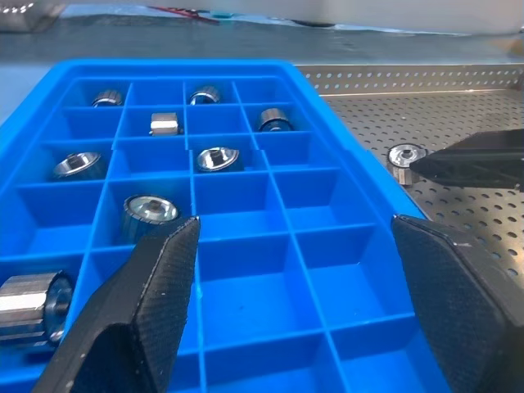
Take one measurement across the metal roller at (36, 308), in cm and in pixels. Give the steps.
Real span ≈ 3.1 cm
Edge pixels: (36, 274), (36, 345)
Span in the image = 345 - 274 = 71 px
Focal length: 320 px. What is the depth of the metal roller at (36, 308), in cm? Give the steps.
Depth = focal length · real span / span in the image = 320 · 3.1 / 71 = 14.0 cm
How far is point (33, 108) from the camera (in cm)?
22.8
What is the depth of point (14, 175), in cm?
18.9
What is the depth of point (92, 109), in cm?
27.4
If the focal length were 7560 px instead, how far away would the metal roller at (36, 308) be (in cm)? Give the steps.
Depth = focal length · real span / span in the image = 7560 · 3.1 / 71 = 330.1 cm
